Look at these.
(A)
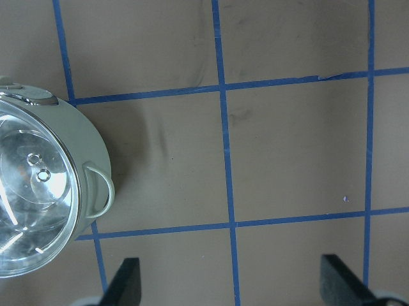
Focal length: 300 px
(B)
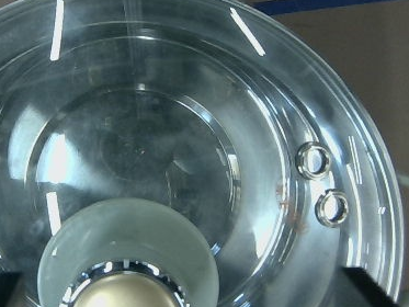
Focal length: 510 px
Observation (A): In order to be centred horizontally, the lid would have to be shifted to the right.
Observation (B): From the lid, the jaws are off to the left as seen in the photo.
